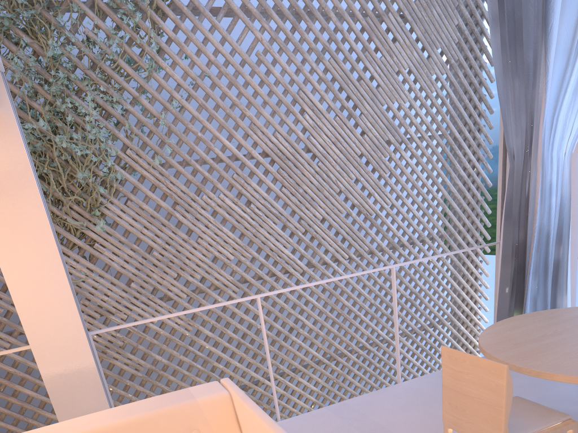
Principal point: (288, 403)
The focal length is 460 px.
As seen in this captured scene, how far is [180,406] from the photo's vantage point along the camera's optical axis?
1145 millimetres

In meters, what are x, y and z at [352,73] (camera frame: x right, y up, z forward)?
(0.44, 2.31, 3.25)

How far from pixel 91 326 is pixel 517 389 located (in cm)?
235

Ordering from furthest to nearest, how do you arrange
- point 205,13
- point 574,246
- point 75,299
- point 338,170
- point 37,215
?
point 338,170, point 205,13, point 574,246, point 75,299, point 37,215

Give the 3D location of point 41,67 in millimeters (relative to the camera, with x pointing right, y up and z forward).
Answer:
(-1259, 1709, 2362)

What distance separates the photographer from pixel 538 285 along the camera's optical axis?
75.2 inches

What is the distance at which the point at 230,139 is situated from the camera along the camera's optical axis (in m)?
2.97

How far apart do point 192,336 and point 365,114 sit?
2.02 metres

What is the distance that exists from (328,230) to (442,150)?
4.32ft

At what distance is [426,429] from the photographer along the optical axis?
1.57 meters

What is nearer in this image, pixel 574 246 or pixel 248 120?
pixel 574 246

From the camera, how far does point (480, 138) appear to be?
3891mm

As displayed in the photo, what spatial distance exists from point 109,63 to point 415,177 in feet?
9.96

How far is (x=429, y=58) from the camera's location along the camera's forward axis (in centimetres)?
345

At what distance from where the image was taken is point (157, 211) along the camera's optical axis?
9.42 ft

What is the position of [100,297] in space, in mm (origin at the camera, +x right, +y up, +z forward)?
(-1136, 636, 2795)

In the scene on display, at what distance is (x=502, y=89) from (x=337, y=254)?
1.94m

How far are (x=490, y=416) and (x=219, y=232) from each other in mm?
2495

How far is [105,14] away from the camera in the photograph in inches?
97.4

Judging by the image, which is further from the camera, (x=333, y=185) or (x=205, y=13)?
(x=333, y=185)

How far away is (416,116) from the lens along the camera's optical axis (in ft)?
11.8

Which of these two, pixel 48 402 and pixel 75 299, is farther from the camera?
pixel 48 402

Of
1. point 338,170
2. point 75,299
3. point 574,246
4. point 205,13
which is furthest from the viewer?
point 338,170
